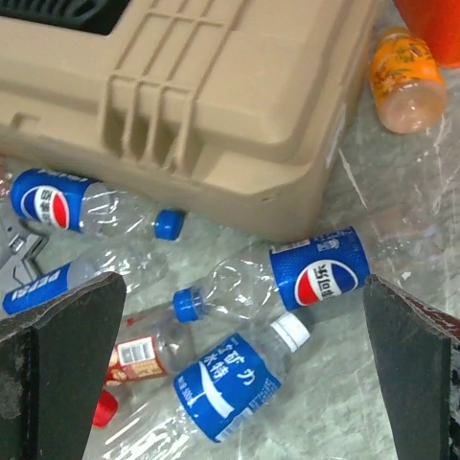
[request] Relative to the gripper's fingertips, which is farther away, the tan toolbox located at <191, 107> or the small orange bottle located at <408, 88>?
[reply] The small orange bottle.
[request] Imagine the robot picked up the tan toolbox located at <191, 107> and placed it at the white cap located at <287, 325>. Would it have moved the object closer to the camera or farther from the camera?
[reply] Farther.
[request] Gripper needs to line up with the Pepsi bottle located at <295, 273>. Right or left?
[reply] Right.
